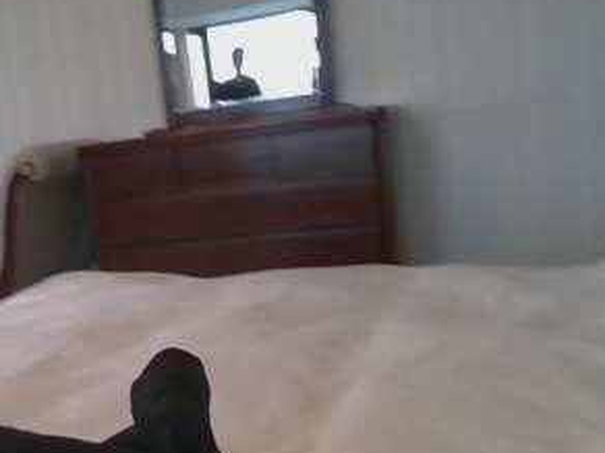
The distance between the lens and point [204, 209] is 9.8 feet.
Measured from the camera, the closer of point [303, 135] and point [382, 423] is point [382, 423].
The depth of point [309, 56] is 10.9 feet.
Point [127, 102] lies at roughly 11.4 feet from the camera.
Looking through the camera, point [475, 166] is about 10.8 feet away.
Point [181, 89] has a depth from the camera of 11.2 feet.
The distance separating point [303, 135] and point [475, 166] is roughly 2.5 feet.
